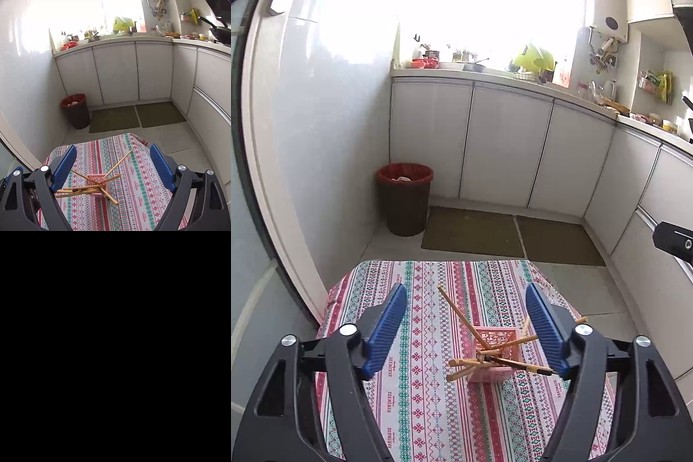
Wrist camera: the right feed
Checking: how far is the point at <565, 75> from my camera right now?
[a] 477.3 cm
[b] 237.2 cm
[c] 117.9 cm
c
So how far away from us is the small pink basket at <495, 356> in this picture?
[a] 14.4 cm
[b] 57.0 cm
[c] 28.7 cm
c
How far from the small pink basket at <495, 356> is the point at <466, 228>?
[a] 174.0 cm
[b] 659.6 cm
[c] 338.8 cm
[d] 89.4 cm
d
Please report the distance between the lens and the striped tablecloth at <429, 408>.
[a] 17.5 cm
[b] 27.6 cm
b
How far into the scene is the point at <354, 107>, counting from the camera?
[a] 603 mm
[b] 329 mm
a
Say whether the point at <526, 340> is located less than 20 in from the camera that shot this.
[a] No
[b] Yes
b
